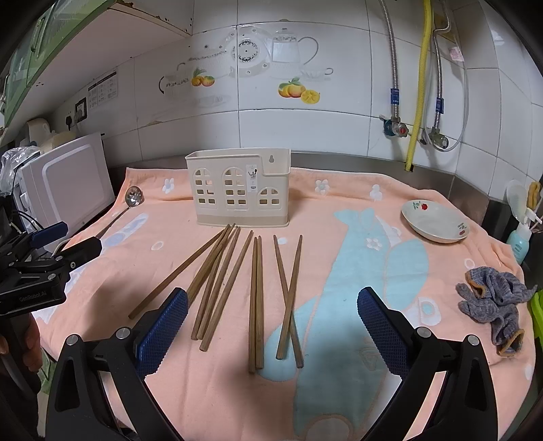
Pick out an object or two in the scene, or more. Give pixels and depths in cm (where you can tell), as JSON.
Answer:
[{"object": "white dish", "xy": [434, 221], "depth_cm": 39.9}, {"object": "chopsticks", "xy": [230, 284], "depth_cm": 27.9}, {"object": "grey rag", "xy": [495, 302]}]

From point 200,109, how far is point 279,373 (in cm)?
57.3

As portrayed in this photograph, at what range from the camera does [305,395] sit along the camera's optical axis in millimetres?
151

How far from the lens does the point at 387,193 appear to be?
479mm

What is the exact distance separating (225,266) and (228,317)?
9.0cm

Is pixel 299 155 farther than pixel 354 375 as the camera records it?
Yes

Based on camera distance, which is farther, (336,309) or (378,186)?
(378,186)

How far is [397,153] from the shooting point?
0.46 metres

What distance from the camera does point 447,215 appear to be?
38.8 cm

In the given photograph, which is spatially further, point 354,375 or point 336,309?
point 336,309

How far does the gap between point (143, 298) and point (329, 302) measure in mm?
258

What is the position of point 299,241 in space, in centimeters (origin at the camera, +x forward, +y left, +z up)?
(36.4, -5.1, -1.9)

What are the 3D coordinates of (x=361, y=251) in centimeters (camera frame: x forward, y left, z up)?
(33.9, -15.7, -3.6)

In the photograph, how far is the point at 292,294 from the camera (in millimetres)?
262

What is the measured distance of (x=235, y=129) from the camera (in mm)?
483

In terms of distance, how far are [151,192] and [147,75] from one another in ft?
1.19

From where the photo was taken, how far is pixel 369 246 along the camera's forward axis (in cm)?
35.1

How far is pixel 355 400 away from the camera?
139mm
